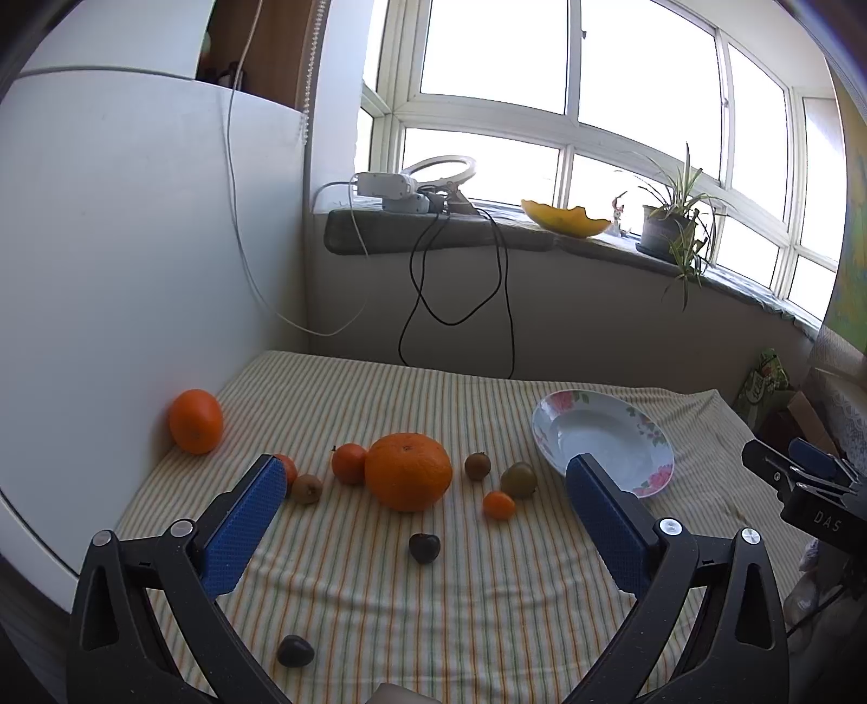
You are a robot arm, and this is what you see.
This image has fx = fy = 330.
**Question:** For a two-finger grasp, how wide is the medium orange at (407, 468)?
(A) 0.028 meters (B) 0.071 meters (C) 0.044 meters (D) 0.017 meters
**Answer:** (B) 0.071 meters

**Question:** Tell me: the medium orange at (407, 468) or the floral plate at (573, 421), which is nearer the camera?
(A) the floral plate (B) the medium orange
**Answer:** (B) the medium orange

